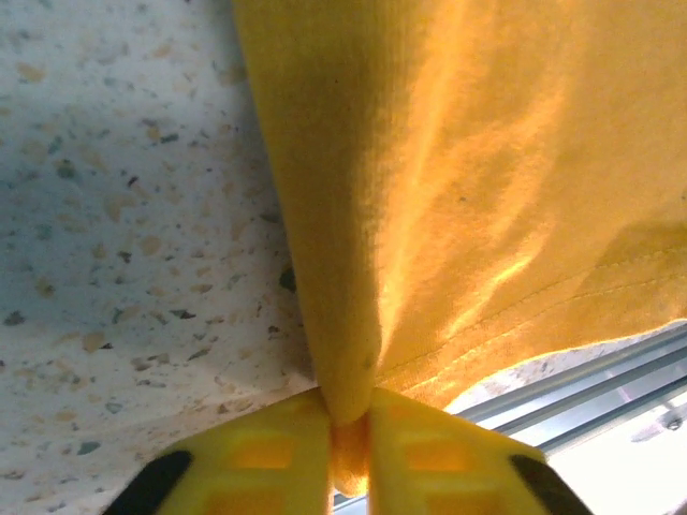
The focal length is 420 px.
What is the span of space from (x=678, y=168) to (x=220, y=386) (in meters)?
0.128

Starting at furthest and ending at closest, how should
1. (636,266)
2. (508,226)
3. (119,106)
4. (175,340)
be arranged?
(636,266) > (508,226) > (175,340) > (119,106)

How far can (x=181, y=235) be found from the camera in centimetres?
6.2

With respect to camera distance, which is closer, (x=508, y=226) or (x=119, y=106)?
(x=119, y=106)

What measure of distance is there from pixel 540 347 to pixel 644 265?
0.047m

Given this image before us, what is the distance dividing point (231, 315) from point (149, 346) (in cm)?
1.4

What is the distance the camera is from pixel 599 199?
102 mm

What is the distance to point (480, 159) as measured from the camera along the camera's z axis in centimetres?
7.9

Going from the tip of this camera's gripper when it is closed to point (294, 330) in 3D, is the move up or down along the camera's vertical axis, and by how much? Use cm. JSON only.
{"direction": "up", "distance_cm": 2.0}

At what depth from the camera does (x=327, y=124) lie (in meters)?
0.060

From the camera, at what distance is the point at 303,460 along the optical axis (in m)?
0.062

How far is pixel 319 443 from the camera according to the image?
0.216ft

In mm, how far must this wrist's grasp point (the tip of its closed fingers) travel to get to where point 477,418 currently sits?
64

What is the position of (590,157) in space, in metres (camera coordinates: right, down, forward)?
(0.055, -0.022, 0.092)

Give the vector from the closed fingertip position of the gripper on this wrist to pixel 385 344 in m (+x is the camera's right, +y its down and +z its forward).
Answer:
(0.008, -0.014, 0.002)

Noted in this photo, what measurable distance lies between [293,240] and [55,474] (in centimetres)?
6.1

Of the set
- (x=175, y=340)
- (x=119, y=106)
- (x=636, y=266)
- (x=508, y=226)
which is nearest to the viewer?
(x=119, y=106)

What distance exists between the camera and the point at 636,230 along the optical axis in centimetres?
12.0

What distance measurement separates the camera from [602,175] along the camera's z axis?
97mm

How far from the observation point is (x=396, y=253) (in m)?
0.080

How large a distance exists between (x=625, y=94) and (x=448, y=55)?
49 millimetres

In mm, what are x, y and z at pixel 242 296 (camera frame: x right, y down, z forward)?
(-18, 7, 73)

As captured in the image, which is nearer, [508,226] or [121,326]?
[121,326]

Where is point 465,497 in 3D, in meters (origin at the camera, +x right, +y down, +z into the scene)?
(0.017, 0.033, 0.058)

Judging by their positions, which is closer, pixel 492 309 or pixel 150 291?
pixel 150 291

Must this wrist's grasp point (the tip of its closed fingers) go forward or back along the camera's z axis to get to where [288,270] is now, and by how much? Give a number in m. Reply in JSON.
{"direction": "back", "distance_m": 0.019}
